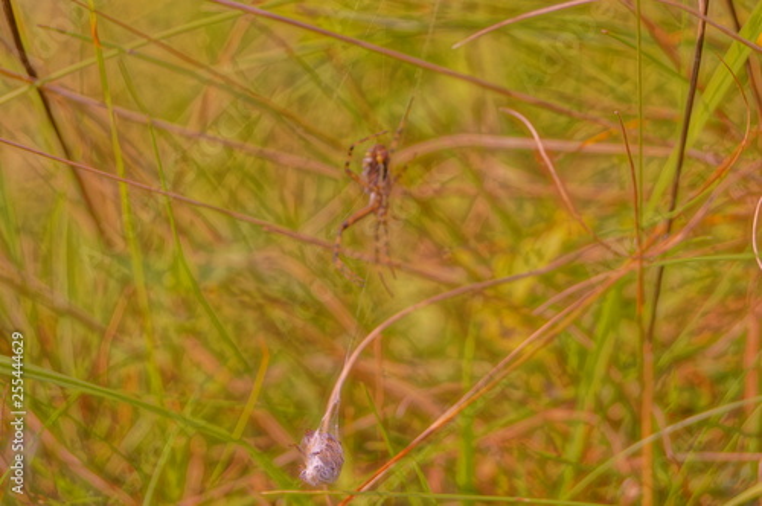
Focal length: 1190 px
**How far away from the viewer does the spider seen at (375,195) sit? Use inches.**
about 9.4 inches

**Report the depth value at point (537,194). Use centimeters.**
about 25.0 centimeters

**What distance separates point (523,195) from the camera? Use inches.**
about 9.8 inches

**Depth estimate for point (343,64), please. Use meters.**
about 0.261 meters

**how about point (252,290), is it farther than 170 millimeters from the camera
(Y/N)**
Y

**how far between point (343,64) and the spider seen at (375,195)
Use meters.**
about 0.039 meters

